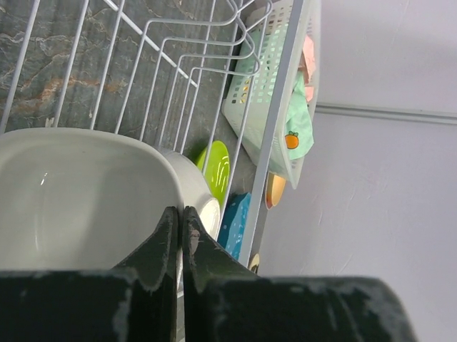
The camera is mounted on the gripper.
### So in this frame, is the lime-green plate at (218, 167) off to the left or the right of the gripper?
Right

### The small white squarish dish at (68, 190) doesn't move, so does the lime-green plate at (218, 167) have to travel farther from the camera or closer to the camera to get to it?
Closer

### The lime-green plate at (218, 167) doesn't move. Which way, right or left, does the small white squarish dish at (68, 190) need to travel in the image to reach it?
Right

